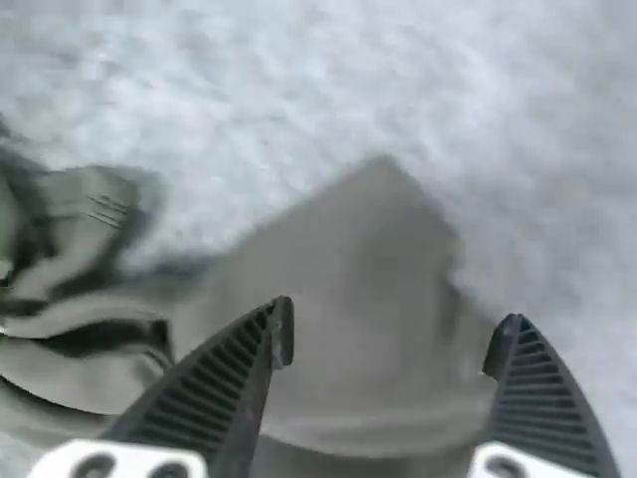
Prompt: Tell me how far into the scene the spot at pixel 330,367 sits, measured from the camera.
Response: 0.221 m.

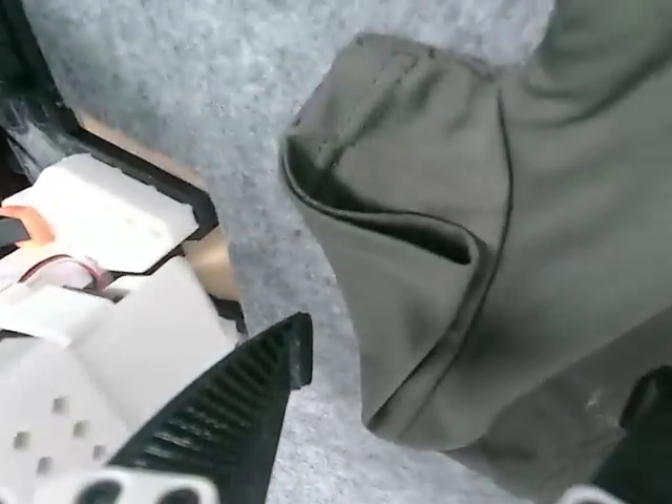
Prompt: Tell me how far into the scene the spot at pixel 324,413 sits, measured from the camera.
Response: 0.227 m.

